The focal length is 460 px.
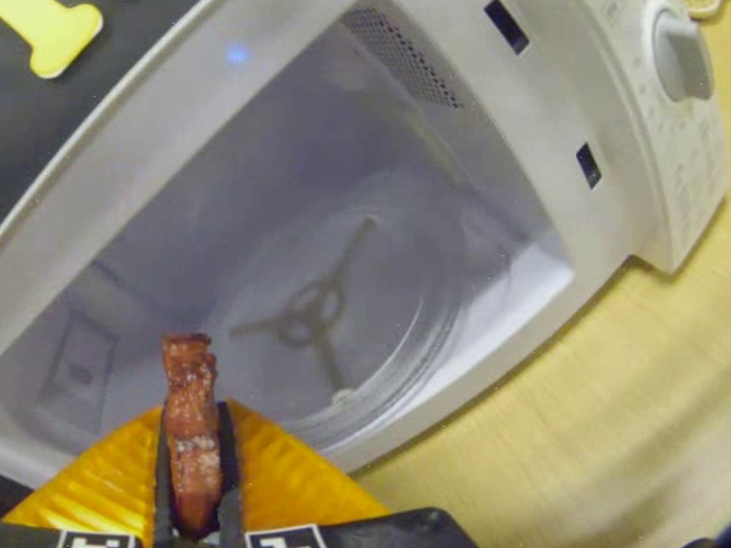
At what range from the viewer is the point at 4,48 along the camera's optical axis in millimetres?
354

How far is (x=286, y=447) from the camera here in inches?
4.32

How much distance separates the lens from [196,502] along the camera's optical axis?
3.26 inches

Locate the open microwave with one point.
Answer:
(396, 135)

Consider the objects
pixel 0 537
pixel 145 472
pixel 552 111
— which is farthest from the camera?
pixel 552 111

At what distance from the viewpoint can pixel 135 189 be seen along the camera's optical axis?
4.31 inches

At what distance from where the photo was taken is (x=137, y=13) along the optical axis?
1.333ft

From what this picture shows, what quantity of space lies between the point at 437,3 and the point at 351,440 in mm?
254

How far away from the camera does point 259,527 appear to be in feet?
0.246

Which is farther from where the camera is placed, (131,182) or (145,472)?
(131,182)

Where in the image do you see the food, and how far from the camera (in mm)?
(192,424), 97 mm

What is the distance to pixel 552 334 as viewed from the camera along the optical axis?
0.868 ft

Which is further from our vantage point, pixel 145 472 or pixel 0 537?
pixel 145 472

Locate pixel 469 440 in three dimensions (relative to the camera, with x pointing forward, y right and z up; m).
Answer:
(0.259, 0.074, -0.113)

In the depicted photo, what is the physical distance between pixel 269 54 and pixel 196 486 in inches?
4.83

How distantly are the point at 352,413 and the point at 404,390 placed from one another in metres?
0.036

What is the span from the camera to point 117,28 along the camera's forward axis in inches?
15.97

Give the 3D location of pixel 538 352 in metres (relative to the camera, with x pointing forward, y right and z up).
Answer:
(0.265, 0.113, -0.055)

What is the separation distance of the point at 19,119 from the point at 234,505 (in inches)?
22.46
